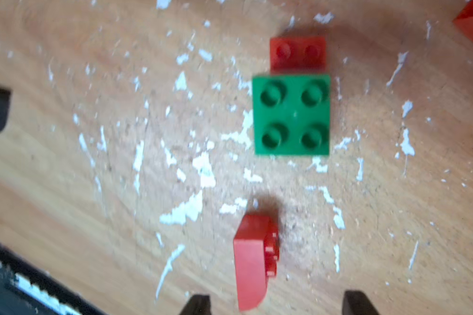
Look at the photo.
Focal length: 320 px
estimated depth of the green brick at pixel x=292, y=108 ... 12.8 centimetres.
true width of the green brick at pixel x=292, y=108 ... 3.1 centimetres.
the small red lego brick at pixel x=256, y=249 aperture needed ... 2.7 centimetres.
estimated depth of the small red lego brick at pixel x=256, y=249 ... 19.6 centimetres.
